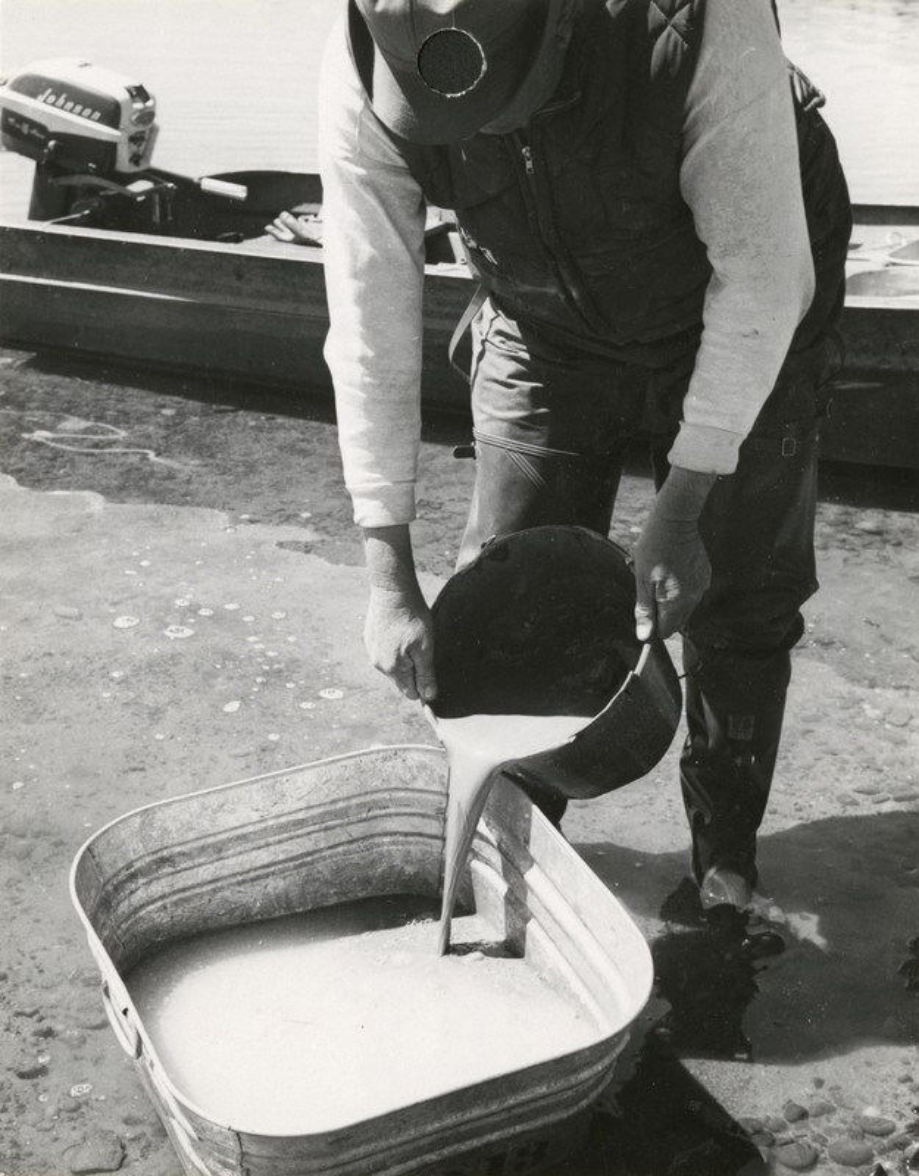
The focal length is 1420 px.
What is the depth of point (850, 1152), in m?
2.230
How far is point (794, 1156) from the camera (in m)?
2.227
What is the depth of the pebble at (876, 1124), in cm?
228.5
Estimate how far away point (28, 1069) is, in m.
2.393
